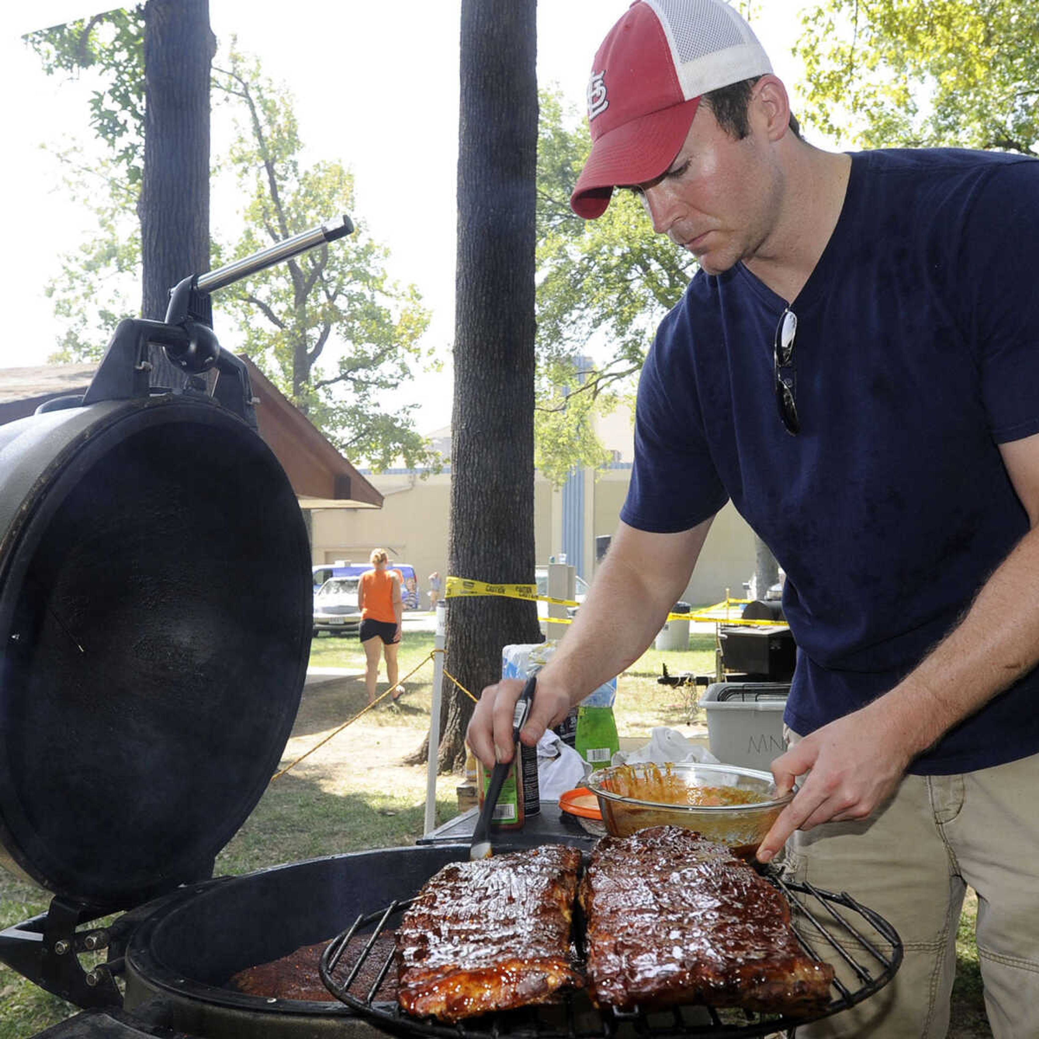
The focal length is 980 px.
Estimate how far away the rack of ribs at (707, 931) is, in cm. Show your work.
Opposite edges: (587, 972), (833, 972)
Real size ~ 34.1 cm
Apparent size = 833 - 587 = 246 px
Distance = focal length * real size / apparent size = 980 * 34.1 / 246 = 135.8 cm
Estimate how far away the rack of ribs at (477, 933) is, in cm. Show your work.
Opposite edges: (398, 933), (571, 933)
Real size ~ 24.9 cm
Apparent size = 571 - 398 = 173 px
Distance = focal length * real size / apparent size = 980 * 24.9 / 173 = 141.1 cm
